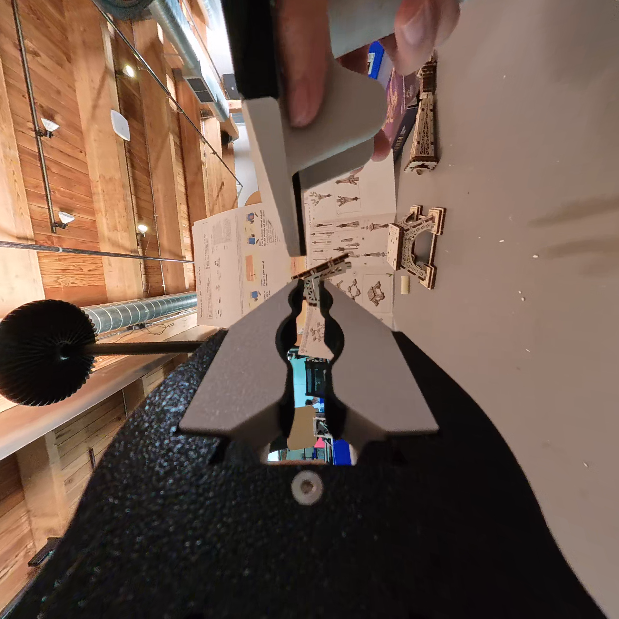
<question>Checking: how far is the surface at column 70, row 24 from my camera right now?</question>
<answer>The depth is 282 cm.</answer>
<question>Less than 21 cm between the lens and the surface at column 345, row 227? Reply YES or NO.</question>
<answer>NO</answer>
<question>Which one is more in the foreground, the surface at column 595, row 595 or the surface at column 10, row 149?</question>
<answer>Pretty sure it's the surface at column 595, row 595.</answer>
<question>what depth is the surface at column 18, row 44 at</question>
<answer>Roughly 234 cm from the viewpoint.</answer>
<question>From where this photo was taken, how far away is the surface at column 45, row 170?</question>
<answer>247 cm from the camera.</answer>
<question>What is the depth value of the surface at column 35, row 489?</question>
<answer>It's about 223 cm away.</answer>
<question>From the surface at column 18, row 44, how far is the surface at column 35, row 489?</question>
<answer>Just about 394 cm.</answer>
